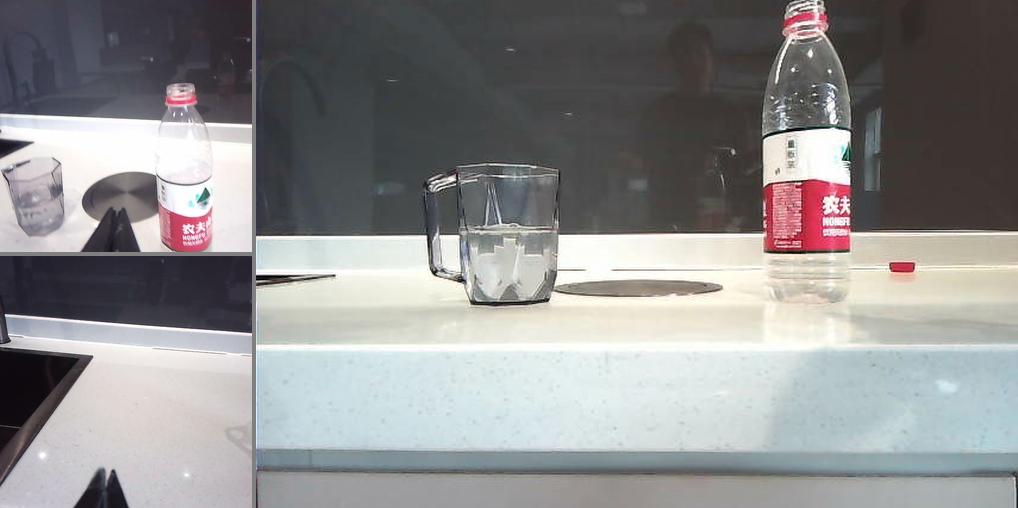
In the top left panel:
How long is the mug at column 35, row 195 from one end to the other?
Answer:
12 centimeters.
